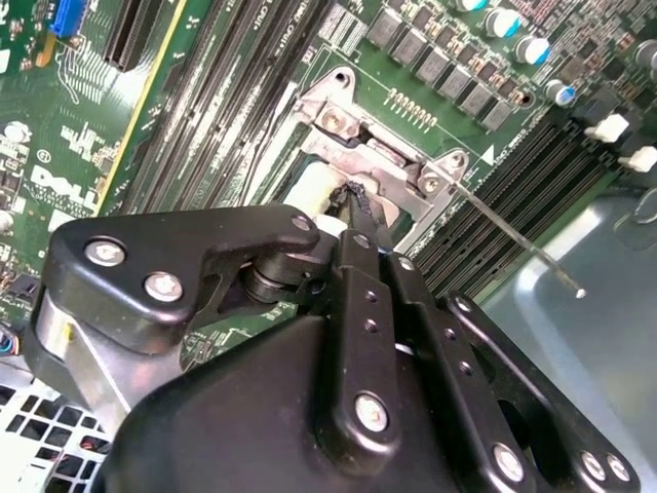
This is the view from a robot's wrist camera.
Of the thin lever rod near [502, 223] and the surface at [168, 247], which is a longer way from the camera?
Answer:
The thin lever rod near [502, 223] is more distant.
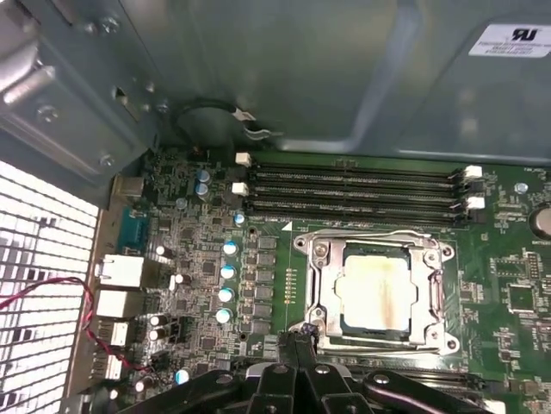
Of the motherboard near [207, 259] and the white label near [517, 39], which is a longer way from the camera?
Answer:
The motherboard is more distant.
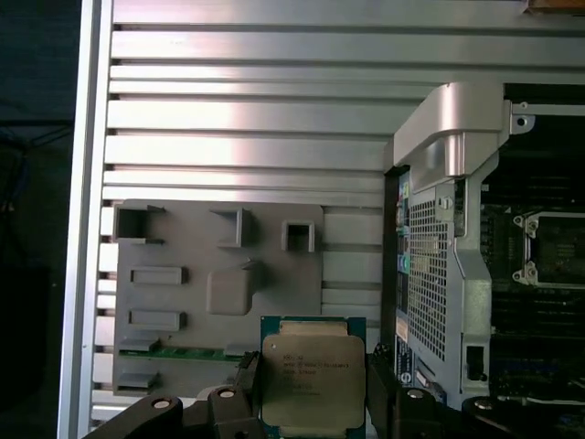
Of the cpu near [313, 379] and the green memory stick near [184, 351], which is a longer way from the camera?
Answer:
The green memory stick is more distant.
